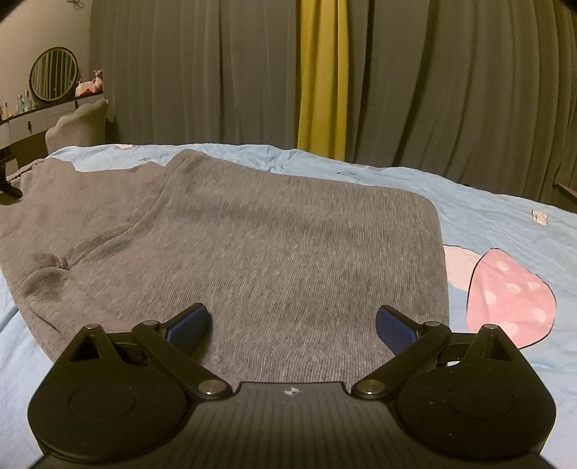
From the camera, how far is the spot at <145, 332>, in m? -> 0.079
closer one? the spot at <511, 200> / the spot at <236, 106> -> spot at <511, 200>
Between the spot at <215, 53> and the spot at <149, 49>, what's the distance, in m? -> 0.508
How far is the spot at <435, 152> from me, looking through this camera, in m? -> 0.981
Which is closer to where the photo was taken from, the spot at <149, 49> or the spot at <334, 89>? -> spot at <334, 89>
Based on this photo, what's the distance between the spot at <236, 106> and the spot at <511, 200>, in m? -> 1.175
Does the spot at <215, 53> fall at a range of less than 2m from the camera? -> Yep.
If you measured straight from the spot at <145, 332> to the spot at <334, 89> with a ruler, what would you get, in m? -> 1.106
